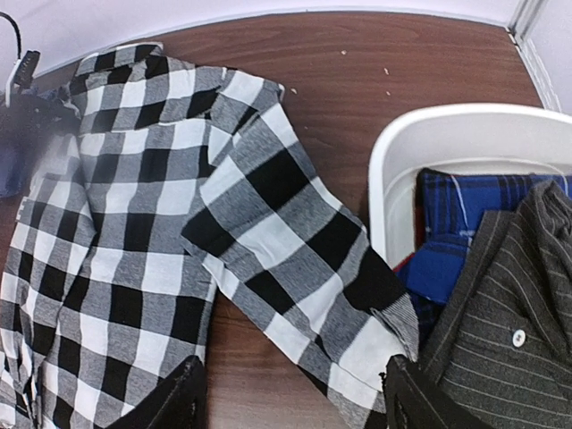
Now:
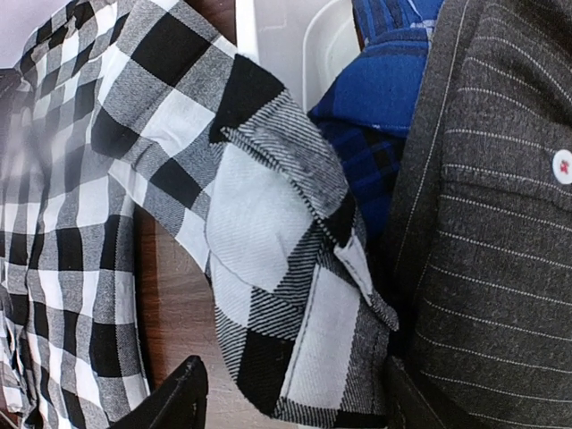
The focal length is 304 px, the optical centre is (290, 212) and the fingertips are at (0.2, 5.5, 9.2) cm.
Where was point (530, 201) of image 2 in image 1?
[498, 354]
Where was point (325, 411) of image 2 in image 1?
out of view
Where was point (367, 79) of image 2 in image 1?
[429, 267]
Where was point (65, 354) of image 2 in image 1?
[105, 396]
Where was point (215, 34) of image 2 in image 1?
[314, 175]
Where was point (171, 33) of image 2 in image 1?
[285, 168]
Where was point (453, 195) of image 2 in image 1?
[462, 346]
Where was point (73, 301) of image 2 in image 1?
[122, 352]
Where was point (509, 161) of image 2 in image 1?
[493, 335]
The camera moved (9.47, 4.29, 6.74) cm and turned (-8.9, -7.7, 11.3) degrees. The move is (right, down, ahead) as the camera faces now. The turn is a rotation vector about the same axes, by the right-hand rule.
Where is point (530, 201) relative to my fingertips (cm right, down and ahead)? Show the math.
Same point in image 1: (498, 354)
Lens distortion: too large to triangulate
Depth by eye ≈ 7.3 cm
Right of the camera ≈ 7.4 cm
Down from the camera ≈ -0.3 cm
Offset = (right, down, depth) - fingertips = (7.4, -0.3, 7.3) - (0.2, 5.5, 9.2) = (7.2, -5.8, -1.9) cm
Would closing now pinch that exact spot? no
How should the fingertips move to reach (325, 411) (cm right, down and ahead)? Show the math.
Same point in image 1: out of view, so can't triangulate
Depth by eye ≈ 7.7 cm
Right of the camera ≈ 1.1 cm
Down from the camera ≈ 5.9 cm
Offset = (right, down, depth) - fingertips = (1.1, 5.9, 7.7) - (0.2, 5.5, 9.2) = (0.9, 0.4, -1.5) cm
Would closing now pinch that exact spot? yes
